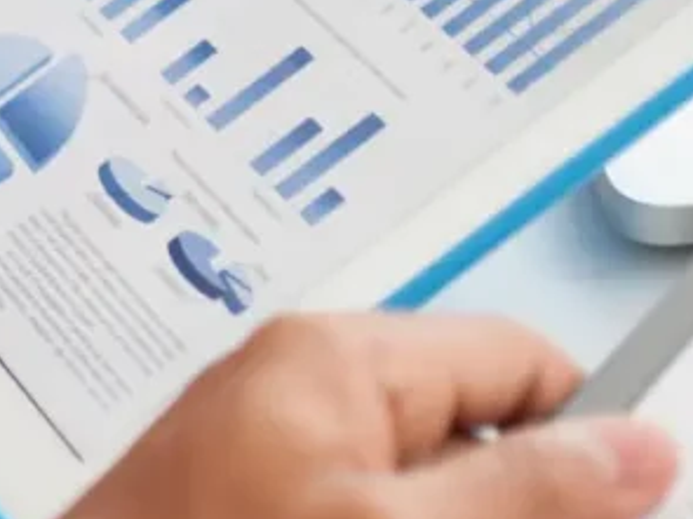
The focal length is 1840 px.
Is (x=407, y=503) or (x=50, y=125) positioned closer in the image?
(x=407, y=503)

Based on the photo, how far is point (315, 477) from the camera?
1.15 feet

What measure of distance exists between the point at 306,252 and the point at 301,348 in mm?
82

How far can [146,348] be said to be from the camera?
1.46 feet

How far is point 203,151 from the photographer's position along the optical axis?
0.47 meters

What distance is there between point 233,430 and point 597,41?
0.15 metres

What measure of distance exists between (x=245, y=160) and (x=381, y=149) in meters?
0.03

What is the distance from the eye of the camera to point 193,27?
1.61 feet

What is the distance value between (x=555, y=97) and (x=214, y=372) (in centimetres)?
12

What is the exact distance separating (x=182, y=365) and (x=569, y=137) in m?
0.11

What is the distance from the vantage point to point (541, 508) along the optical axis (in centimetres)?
35

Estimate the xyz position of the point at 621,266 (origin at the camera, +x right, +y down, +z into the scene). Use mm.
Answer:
(71, 1, 504)

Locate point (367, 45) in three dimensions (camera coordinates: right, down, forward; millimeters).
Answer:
(5, -54, 473)

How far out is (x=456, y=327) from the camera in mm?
377

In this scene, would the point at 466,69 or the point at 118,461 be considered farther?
the point at 466,69

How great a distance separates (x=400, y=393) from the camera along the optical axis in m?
0.37

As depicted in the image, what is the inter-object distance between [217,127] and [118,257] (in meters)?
0.04

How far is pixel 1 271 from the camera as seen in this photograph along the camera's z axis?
18.3 inches

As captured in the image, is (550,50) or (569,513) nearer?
(569,513)

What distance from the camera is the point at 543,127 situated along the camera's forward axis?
1.46 ft

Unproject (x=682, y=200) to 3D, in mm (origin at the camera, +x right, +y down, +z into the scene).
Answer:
(84, -16, 493)
